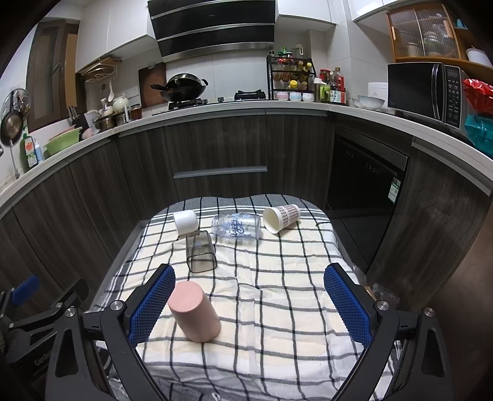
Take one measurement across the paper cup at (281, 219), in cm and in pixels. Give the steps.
Physical span ≈ 6.3 cm
Edges: (280, 206), (283, 229)
Span in pixels = √((283 − 280)² + (229 − 206)²) = 23 px
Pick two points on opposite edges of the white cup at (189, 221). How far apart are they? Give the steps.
Physical span ≈ 6.8 cm
Edges: (175, 225), (198, 219)
Span in pixels = √((198 − 175)² + (225 − 219)²) = 24 px
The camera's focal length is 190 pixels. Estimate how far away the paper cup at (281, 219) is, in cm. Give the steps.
Depth = focal length × physical span / span in pixels = 190 × 6.3 / 23 = 52.0 cm
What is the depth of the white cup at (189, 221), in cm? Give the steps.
Depth = focal length × physical span / span in pixels = 190 × 6.8 / 24 = 53.8 cm
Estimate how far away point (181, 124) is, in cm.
96.4
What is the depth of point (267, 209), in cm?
52.3
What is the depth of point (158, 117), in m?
0.909
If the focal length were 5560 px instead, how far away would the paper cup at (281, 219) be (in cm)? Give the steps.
Depth = focal length × physical span / span in pixels = 5560 × 6.3 / 23 = 1523.0 cm
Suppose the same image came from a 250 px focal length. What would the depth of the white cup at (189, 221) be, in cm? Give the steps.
Depth = focal length × physical span / span in pixels = 250 × 6.8 / 24 = 70.8 cm
